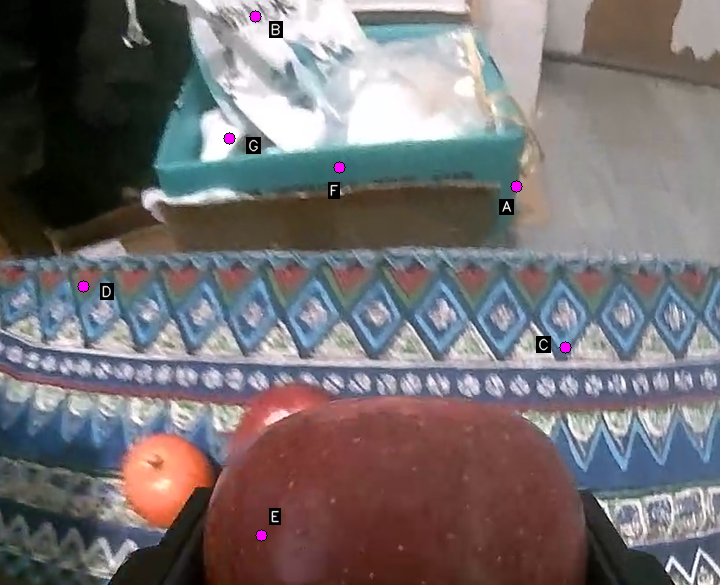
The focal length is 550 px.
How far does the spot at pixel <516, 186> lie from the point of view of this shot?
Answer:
524 mm
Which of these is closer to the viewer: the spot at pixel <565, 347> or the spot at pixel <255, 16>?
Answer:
the spot at pixel <565, 347>
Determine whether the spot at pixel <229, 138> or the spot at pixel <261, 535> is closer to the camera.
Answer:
the spot at pixel <261, 535>
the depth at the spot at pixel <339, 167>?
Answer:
492 mm
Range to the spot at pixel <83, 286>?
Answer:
342 mm
